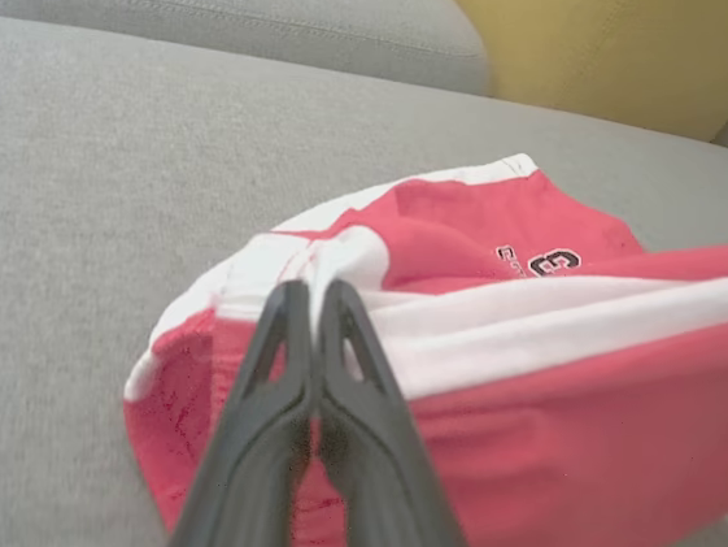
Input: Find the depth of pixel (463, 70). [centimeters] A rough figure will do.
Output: 71 centimeters
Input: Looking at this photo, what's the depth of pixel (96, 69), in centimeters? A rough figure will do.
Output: 36 centimeters
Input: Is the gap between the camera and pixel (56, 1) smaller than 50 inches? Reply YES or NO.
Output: YES
